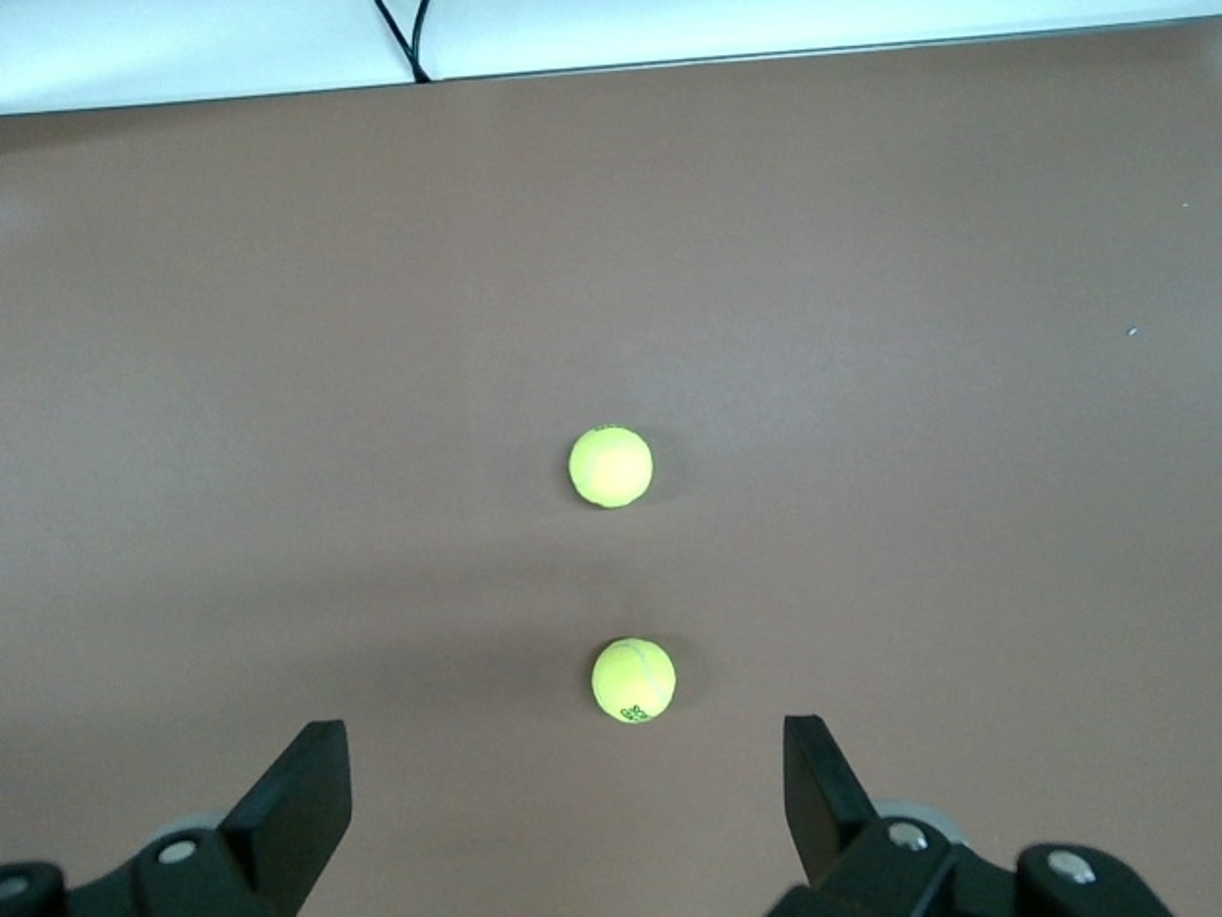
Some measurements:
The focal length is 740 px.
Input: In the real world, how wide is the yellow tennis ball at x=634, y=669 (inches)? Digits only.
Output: 2.6
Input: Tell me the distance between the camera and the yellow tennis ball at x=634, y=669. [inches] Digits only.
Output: 23.0
